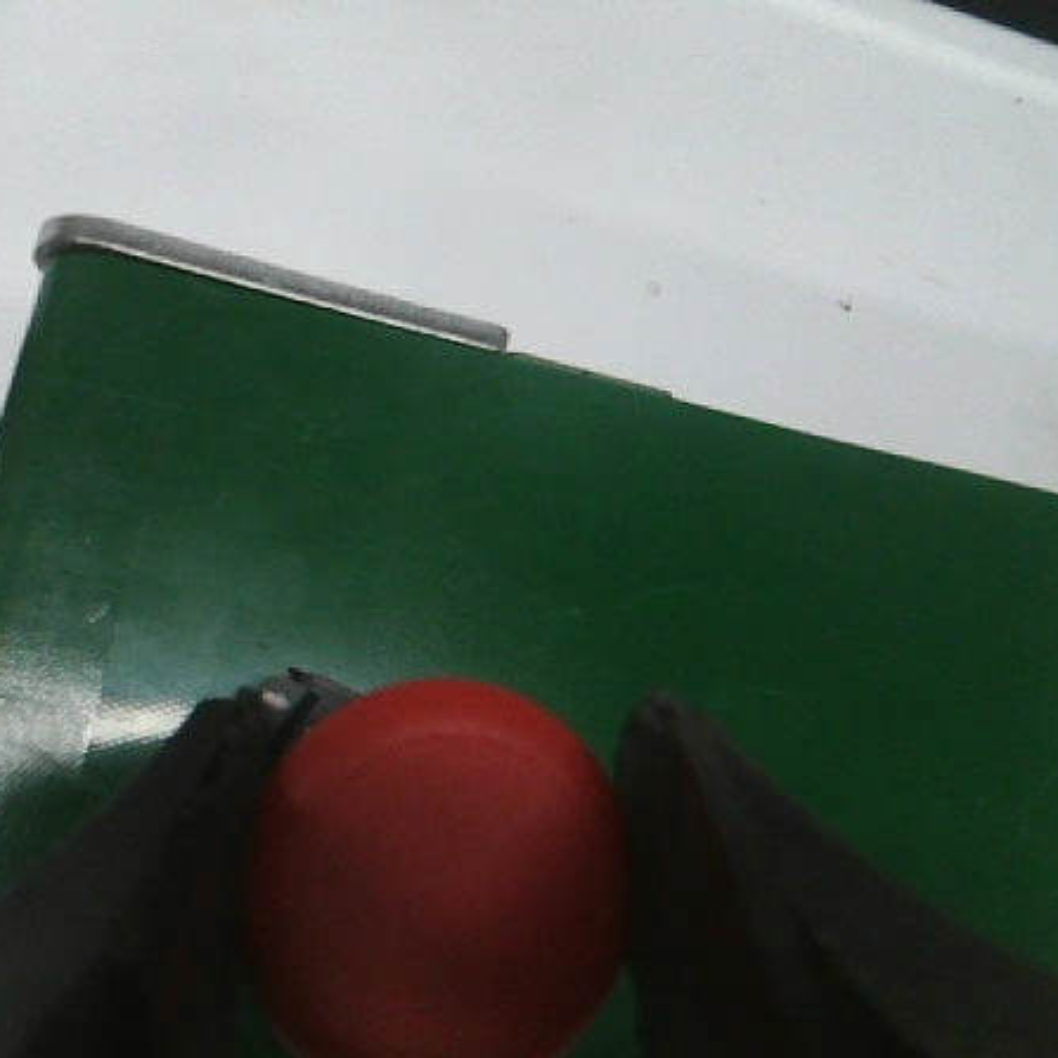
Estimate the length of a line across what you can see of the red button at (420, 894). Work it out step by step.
Physical span ≈ 3.7 cm
Endpoints: (249, 894), (626, 894)
Span in the image = 626 - 249 = 377 px
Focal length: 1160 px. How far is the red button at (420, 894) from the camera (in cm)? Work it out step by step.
Depth = focal length * physical span / span in the image = 1160 * 3.7 / 377 = 11.4 cm
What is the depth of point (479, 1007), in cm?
10.9
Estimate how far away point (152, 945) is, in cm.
8.3
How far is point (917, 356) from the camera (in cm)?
31.1
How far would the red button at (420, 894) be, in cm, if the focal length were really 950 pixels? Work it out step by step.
Depth = focal length * physical span / span in the image = 950 * 3.7 / 377 = 9.3 cm
